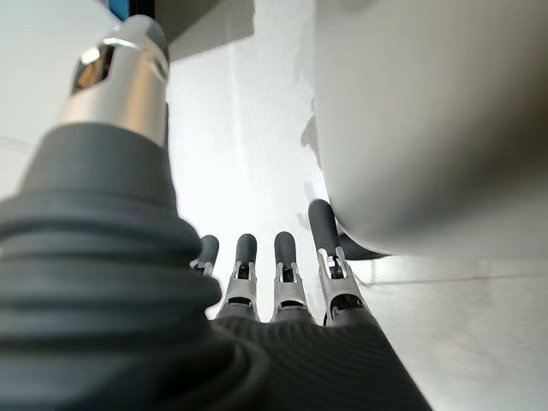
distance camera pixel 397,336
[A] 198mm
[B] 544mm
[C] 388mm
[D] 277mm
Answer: B
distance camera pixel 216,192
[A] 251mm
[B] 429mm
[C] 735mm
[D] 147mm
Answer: C
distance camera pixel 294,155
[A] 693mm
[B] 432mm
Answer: A
